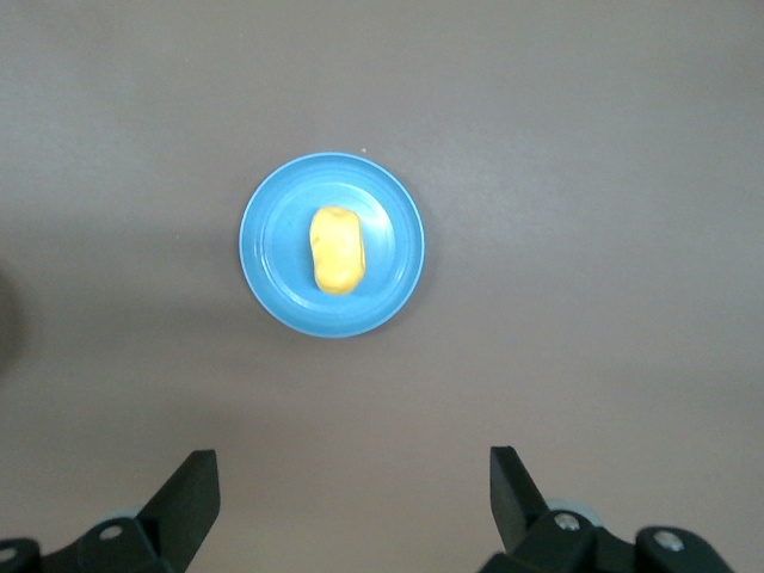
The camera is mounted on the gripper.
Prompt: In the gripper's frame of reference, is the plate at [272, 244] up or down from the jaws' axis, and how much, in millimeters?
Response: It's 68 mm up.

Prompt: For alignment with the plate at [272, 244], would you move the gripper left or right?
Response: Left!

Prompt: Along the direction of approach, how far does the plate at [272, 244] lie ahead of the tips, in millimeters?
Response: Close to 353 mm.

